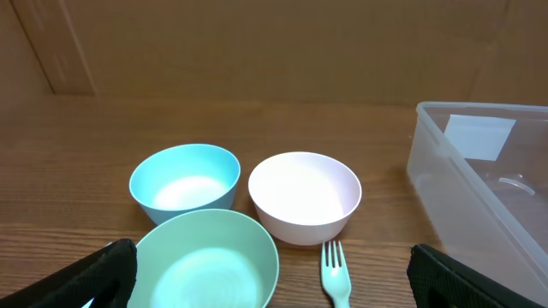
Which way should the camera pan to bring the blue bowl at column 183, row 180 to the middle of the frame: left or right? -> left
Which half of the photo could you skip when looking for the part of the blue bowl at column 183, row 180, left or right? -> right
